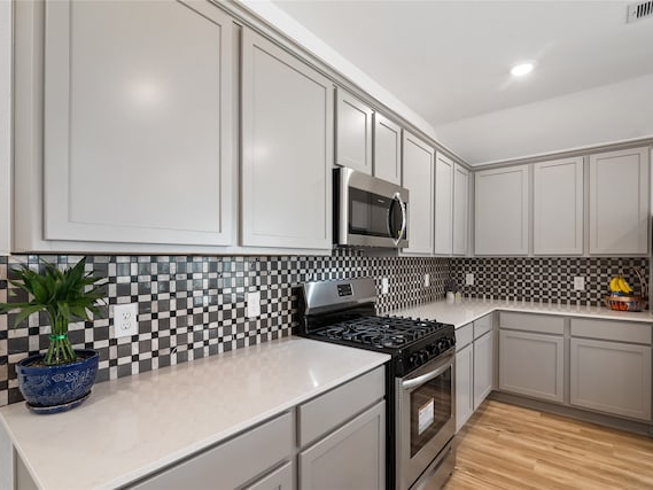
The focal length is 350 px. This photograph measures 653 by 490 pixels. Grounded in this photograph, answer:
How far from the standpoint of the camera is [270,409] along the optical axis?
1.06m

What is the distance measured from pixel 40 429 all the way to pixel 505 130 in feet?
12.0

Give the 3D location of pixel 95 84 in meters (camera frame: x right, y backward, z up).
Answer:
(-0.64, -0.97, 0.44)

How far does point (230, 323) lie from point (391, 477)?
1.03m

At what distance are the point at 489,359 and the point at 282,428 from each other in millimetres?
2710

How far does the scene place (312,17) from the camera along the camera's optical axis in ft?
6.23

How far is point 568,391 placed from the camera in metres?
3.01

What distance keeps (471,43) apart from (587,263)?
8.44 ft

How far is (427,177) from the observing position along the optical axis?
2.89m

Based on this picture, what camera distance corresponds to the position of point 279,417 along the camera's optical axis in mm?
1105

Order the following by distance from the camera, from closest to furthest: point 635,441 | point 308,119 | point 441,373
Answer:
point 308,119 → point 441,373 → point 635,441

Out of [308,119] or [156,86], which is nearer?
[156,86]

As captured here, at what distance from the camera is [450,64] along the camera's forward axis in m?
2.33

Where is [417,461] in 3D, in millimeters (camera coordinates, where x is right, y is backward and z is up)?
(451, -1754, -1079)

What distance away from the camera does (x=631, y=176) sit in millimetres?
3027

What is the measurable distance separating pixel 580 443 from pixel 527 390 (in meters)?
0.58

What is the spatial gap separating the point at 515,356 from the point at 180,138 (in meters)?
3.36

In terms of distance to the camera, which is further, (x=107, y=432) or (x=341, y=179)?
(x=341, y=179)

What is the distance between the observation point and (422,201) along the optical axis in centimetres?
282

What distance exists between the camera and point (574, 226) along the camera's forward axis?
330cm

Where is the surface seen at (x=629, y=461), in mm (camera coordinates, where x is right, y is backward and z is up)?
(2061, -2405, -1475)

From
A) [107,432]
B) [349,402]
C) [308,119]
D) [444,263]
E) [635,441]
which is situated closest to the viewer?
[107,432]

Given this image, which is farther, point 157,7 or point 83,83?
point 157,7
